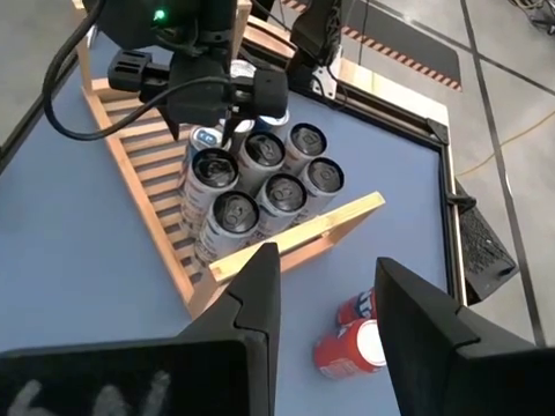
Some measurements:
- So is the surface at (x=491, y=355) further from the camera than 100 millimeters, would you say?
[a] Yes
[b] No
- [b]
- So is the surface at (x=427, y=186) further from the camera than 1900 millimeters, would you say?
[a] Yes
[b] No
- [b]
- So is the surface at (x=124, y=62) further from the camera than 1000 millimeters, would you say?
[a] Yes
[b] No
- [b]
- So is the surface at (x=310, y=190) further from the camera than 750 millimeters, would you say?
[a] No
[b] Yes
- [a]
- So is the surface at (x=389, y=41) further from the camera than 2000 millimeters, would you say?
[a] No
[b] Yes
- [b]
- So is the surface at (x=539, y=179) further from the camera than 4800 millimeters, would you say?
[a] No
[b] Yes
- [a]
